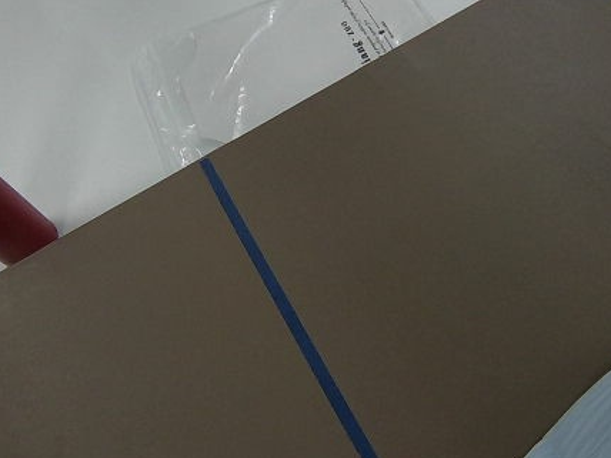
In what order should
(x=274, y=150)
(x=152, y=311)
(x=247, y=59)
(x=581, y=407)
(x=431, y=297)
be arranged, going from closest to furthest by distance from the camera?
(x=581, y=407), (x=431, y=297), (x=152, y=311), (x=274, y=150), (x=247, y=59)

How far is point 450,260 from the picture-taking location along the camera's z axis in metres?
0.492

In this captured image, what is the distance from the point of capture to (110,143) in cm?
77.8

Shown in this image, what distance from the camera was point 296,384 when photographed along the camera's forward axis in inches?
18.66

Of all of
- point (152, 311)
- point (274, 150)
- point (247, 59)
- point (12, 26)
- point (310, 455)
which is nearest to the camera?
point (310, 455)

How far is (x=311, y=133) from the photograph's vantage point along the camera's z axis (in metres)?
0.583

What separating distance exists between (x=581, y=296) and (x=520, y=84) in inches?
7.78

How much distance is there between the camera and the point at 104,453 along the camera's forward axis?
483mm

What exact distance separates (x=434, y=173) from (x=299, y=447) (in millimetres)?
236

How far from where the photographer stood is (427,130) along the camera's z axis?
55.6cm

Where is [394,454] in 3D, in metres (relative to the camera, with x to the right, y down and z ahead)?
(0.058, 0.148, 0.435)

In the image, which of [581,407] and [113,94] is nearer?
[581,407]

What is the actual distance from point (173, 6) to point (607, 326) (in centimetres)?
67.9

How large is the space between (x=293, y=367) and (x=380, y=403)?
2.70 inches

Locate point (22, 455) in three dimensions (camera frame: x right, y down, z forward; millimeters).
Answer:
(-208, 166, 497)

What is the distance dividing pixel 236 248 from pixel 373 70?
0.208 m

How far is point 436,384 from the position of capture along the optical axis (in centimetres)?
45.0

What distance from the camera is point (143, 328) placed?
1.725 ft

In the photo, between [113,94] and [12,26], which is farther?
[12,26]

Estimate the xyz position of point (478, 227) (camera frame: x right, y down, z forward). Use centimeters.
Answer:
(13.2, -0.1, 50.1)

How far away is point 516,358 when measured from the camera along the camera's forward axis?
0.446 m

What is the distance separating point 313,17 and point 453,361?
50.1 cm

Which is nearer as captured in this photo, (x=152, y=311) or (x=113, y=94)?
(x=152, y=311)
